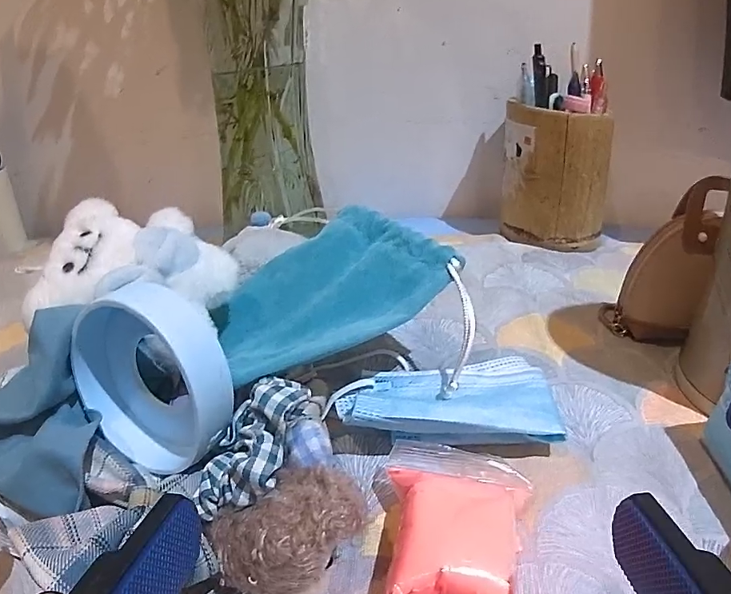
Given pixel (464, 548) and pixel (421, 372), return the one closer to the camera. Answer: pixel (464, 548)
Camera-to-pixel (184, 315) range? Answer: 5.9 inches
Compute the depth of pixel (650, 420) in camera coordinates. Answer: 8.0 inches
